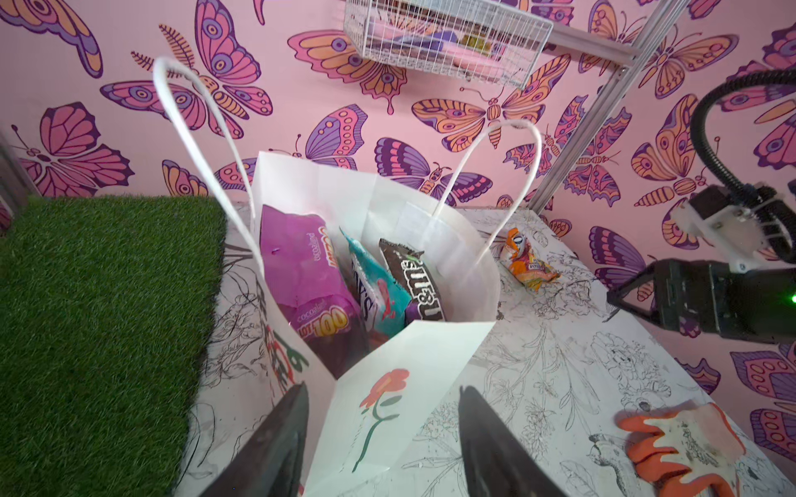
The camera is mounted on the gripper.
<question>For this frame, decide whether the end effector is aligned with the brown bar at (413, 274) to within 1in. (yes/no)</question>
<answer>no</answer>
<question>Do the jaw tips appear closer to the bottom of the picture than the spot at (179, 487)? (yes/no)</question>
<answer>No.</answer>
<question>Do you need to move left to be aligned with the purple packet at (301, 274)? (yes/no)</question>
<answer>yes</answer>
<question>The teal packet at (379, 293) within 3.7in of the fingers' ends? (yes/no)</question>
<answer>no</answer>
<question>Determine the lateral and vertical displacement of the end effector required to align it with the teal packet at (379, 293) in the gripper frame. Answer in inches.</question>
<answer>Left: 0.2in and down: 2.3in.</answer>
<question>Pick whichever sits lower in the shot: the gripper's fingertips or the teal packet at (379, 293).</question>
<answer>The gripper's fingertips.</answer>
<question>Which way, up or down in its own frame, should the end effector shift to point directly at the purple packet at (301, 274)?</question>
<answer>Down.</answer>
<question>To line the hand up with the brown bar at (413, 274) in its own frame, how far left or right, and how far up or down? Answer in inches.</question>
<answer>Right: 1.0in and down: 2.1in.</answer>
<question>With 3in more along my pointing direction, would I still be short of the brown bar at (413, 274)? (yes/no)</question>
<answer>yes</answer>
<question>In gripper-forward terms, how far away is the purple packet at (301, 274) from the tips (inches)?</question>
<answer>About 5.2in.</answer>
